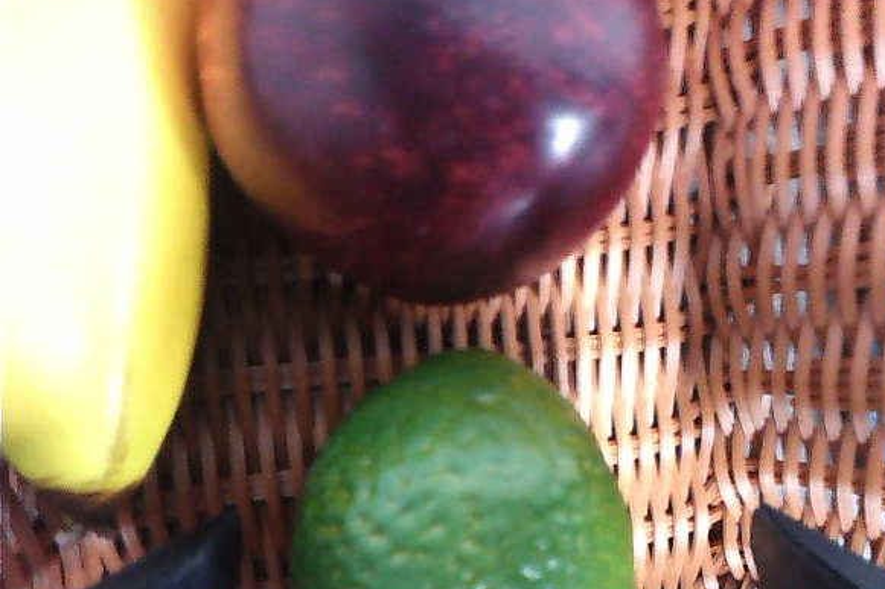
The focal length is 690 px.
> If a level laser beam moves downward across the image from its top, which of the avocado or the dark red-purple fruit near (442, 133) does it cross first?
the dark red-purple fruit
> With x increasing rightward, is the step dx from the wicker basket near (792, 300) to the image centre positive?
no
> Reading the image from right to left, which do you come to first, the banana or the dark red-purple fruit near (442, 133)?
the dark red-purple fruit
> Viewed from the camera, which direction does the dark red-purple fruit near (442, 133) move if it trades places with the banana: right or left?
left
